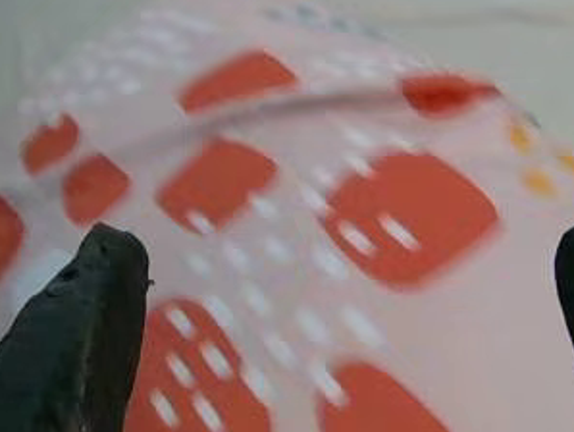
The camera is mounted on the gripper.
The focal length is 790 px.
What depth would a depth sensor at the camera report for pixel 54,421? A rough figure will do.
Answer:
Somewhere near 74 mm.
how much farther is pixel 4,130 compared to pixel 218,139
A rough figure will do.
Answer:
Approximately 100 mm.
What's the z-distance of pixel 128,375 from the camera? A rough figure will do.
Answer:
The camera is 100 mm from pixel 128,375.
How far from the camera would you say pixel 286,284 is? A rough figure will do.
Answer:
Its depth is about 316 mm.
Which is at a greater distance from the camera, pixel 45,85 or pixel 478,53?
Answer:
The farther one is pixel 478,53.
